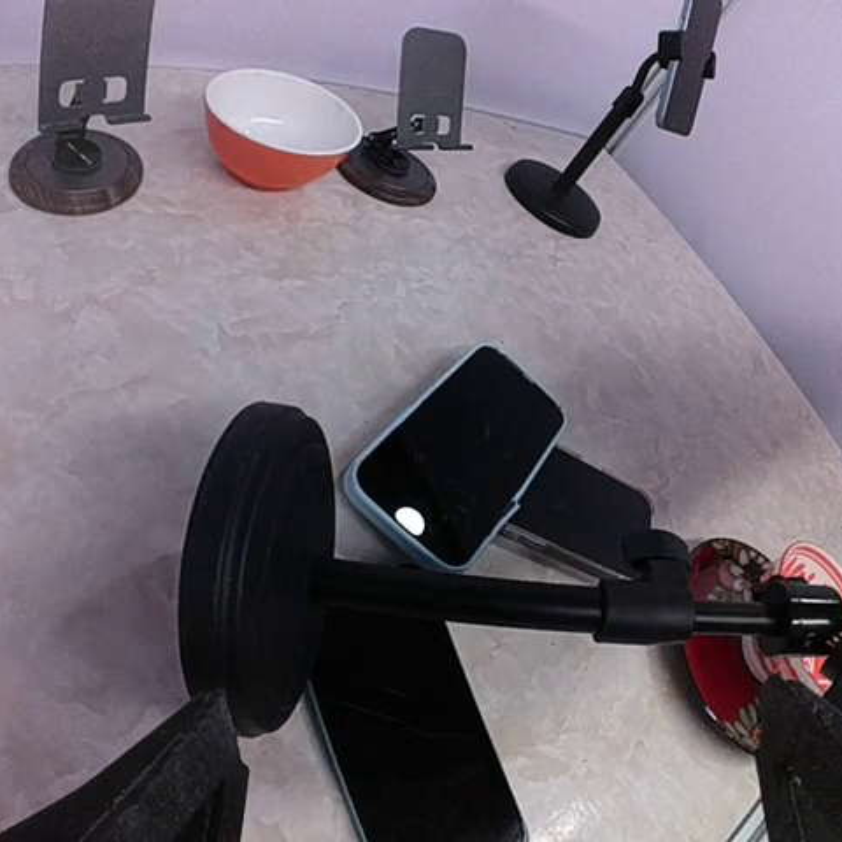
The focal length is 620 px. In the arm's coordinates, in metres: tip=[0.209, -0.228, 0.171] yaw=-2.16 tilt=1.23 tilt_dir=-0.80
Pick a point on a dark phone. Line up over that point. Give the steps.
Dark phone: pixel (577, 513)
Spot straight below the gripper: (283, 796)
Offset right in the image ≈ 0.148 m
Offset up in the image ≈ 0.173 m
Image right, in the arm's axes = (cos(yaw), sin(yaw)) = (cos(-2.16), sin(-2.16)) = (-0.556, -0.831)
Image up, in the arm's axes = (-sin(yaw), cos(yaw)) = (0.831, -0.556)
Move = offset right × image right + offset up × image up = 0.148 × (-0.556, -0.831) + 0.173 × (0.831, -0.556) = (0.061, -0.219) m
Goal = tip + move = (0.209, -0.228) + (0.061, -0.219) = (0.270, -0.447) m
Distance to move = √(0.061² + (-0.219)²) = 0.227 m
Lined up before the move (within 0.02 m)? 0.227 ≥ 0.02, so no
